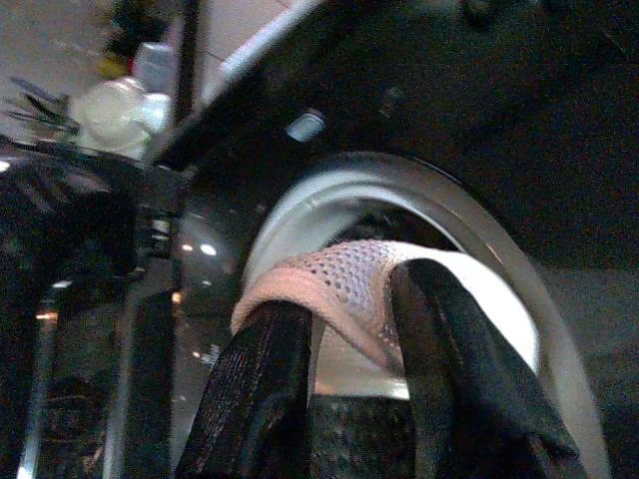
Question: Give me the range from the camera to the spot at column 597, row 368. Answer in a sentence.
Answer: It's 0.234 m away.

Question: How far back from the lens is the spot at column 496, row 203? Tell me briefly.
Answer: 0.296 m or so.

Question: From this vantage point, how far off is the spot at column 511, row 355? Answer in a sentence.
Answer: The spot at column 511, row 355 sits about 0.065 m away.

Question: How far is it from the spot at column 400, row 309 over to the spot at column 558, row 14? Answer in a sentence.
Answer: I'd say 0.234 m.

Question: Of the spot at column 558, row 14 and the spot at column 379, row 306, which has the smaller depth? Tell me briefly.
Answer: Looks like the spot at column 379, row 306.

